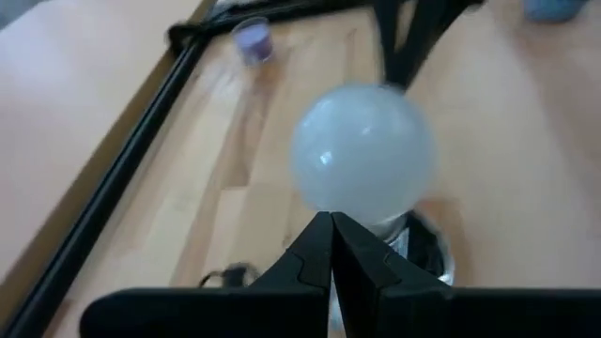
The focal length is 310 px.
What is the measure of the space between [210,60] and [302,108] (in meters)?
0.21

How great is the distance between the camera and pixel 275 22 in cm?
49.3

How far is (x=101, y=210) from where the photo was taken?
0.30 meters

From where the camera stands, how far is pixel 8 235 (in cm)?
32.3

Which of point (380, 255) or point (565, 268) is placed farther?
point (565, 268)

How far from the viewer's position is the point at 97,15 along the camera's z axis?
0.77 m

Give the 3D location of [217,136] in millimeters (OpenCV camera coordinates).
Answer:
(-99, -41, 351)

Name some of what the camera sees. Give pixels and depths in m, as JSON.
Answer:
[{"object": "globe", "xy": [364, 149], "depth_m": 0.116}]

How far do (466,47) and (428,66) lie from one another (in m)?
0.05

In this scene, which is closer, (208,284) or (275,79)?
(208,284)

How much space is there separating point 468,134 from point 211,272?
0.25 metres

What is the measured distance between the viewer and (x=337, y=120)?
0.399 ft

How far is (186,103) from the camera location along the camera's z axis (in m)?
0.41

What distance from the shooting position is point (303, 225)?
0.25 m

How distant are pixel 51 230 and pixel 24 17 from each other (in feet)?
3.37

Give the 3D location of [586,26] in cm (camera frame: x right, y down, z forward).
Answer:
(29.7, -15.2, 31.7)

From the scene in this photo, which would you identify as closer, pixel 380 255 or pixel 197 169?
pixel 380 255

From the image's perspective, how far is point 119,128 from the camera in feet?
1.35
